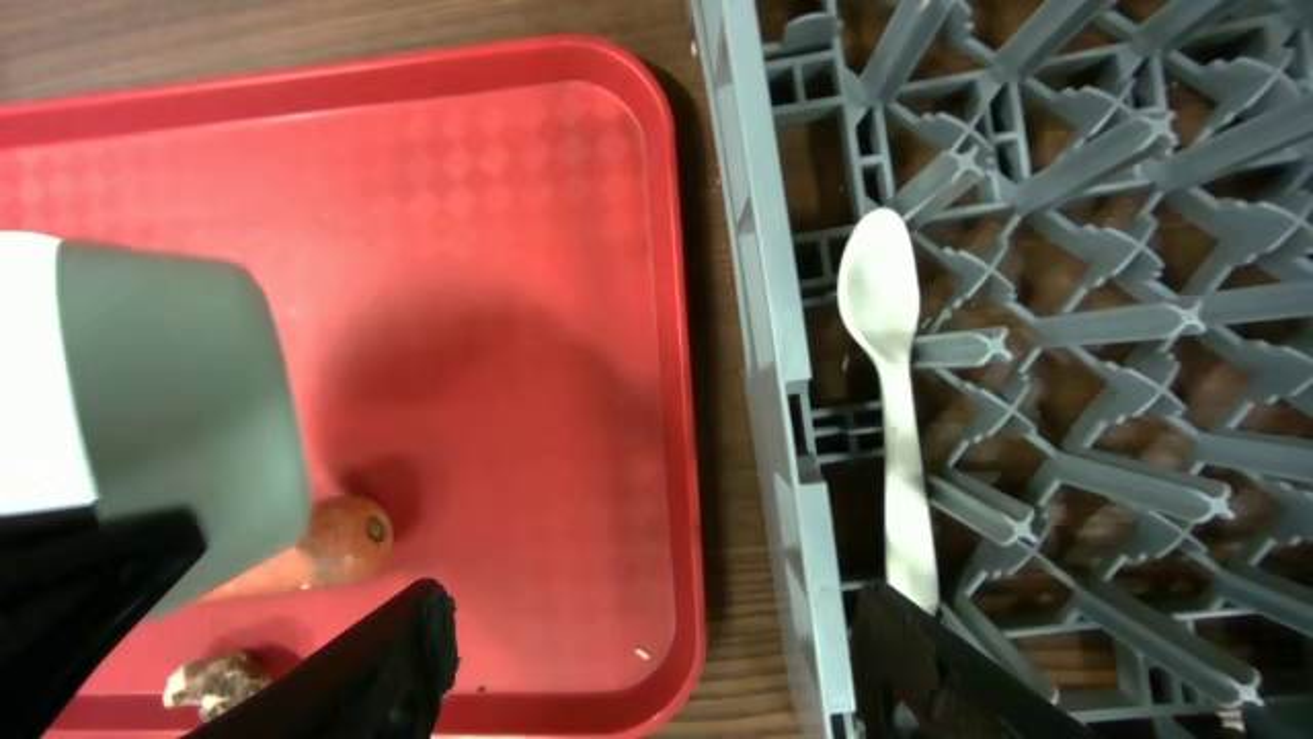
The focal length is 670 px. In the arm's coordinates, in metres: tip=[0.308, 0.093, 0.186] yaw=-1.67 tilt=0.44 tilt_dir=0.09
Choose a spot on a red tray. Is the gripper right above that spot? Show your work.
Red tray: at (431, 187)
Where the gripper would land: (691, 456)
Gap right in the picture ≈ -0.118 m
Gap up in the picture ≈ 0.118 m
Picture right, in the arm's axes = (cos(yaw), sin(yaw)) = (cos(-1.67), sin(-1.67)) = (-0.099, -0.995)
Picture up, in the arm's axes = (-sin(yaw), cos(yaw)) = (0.995, -0.099)
Move = gap right × picture right + gap up × picture up = -0.118 × (-0.099, -0.995) + 0.118 × (0.995, -0.099) = (0.129, 0.106) m
Goal = tip + move = (0.308, 0.093) + (0.129, 0.106) = (0.437, 0.199) m
Distance to move = √(0.129² + 0.106²) = 0.167 m
Lined up (within 0.02 m)? 0.167 ≥ 0.02, so no
